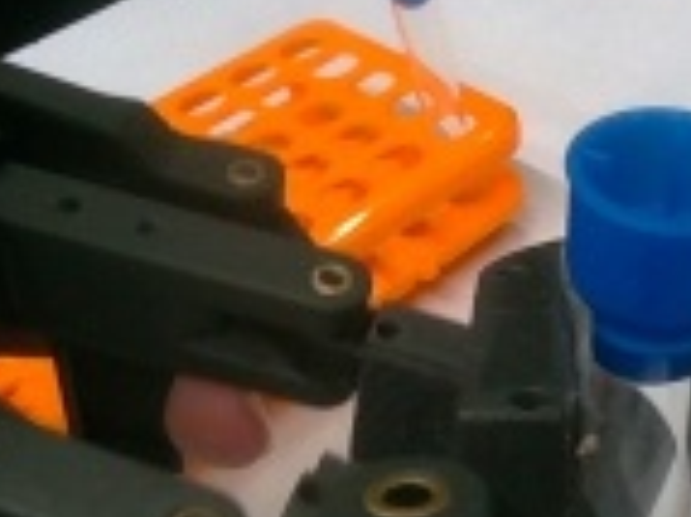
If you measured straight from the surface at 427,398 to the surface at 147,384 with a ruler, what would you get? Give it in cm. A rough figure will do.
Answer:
Roughly 5 cm.
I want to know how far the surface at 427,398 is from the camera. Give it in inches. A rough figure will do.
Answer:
I'd say 5 in.
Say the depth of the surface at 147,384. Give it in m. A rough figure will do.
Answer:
Roughly 0.16 m from the viewpoint.
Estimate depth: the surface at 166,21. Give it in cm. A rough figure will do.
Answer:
Estimated at 57 cm.
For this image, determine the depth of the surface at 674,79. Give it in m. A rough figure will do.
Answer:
0.42 m or so.
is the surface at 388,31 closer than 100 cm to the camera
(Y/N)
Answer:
Y.
